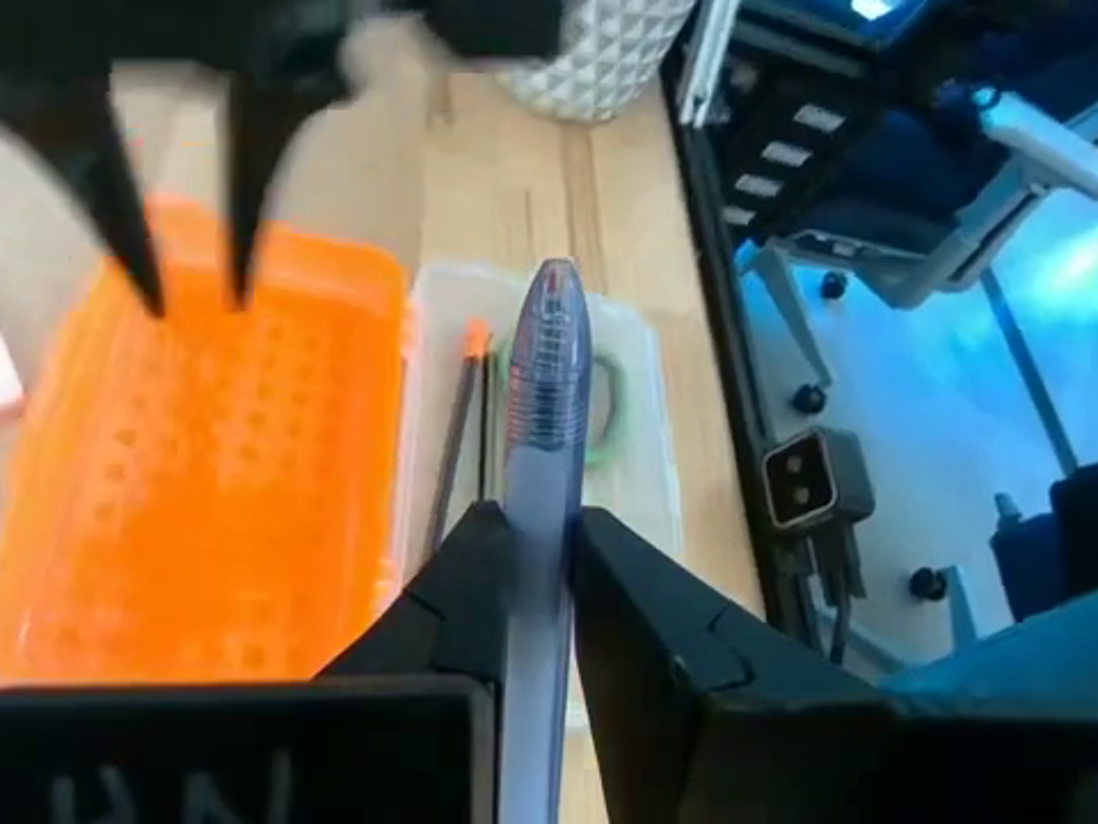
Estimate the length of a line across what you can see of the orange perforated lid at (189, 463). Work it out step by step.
Physical size ~ 15.7 cm
Opposite edges: (24, 425), (390, 510)
Size in the image = sqrt((390 - 24)**2 + (510 - 425)**2) = 376 px
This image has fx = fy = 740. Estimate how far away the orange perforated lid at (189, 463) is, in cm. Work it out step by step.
Depth = focal length * physical size / size in the image = 740 * 15.7 / 376 = 30.9 cm
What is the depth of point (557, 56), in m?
0.176
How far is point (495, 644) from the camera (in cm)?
6.8
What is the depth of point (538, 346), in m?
0.096
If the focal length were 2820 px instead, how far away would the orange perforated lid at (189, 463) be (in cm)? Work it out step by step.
Depth = focal length * physical size / size in the image = 2820 * 15.7 / 376 = 117.8 cm
